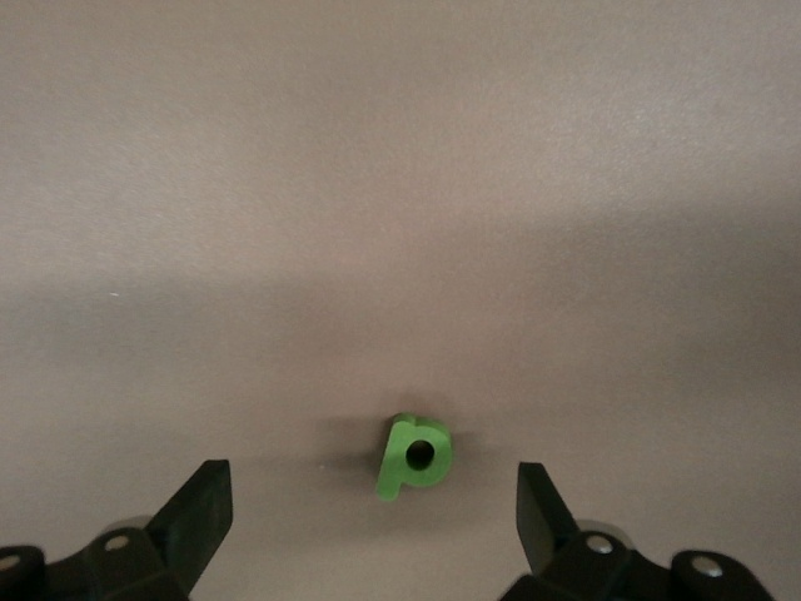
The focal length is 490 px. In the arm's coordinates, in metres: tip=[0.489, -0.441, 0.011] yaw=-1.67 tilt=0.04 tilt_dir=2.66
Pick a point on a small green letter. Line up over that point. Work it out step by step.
Small green letter: pixel (418, 456)
Spot straight below the gripper: (376, 473)
Offset right in the picture ≈ 0.016 m
Offset up in the picture ≈ 0.004 m
Picture right, in the arm's axes = (cos(yaw), sin(yaw)) = (cos(-1.67), sin(-1.67)) = (-0.099, -0.995)
Picture up, in the arm's axes = (-sin(yaw), cos(yaw)) = (0.995, -0.099)
Move = offset right × picture right + offset up × picture up = 0.016 × (-0.099, -0.995) + 0.004 × (0.995, -0.099) = (0.002, -0.016) m
Goal = tip + move = (0.489, -0.441) + (0.002, -0.016) = (0.491, -0.457) m
Distance to move = √(0.002² + (-0.016)²) = 0.016 m
Already lined up (within 0.02 m)? 0.016 < 0.02, so yes
